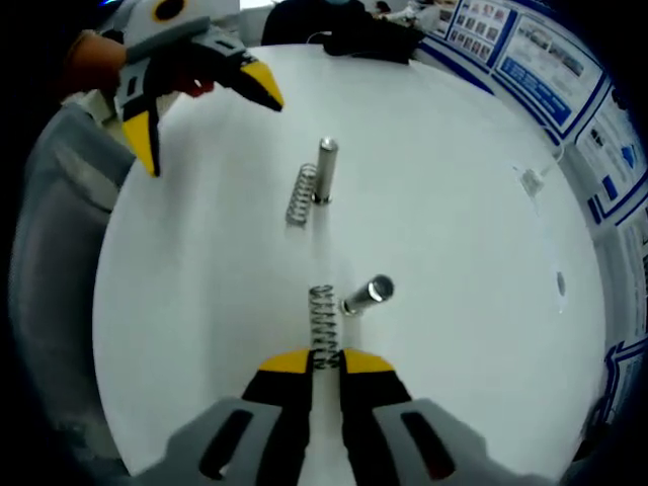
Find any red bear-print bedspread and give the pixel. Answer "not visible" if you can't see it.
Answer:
not visible
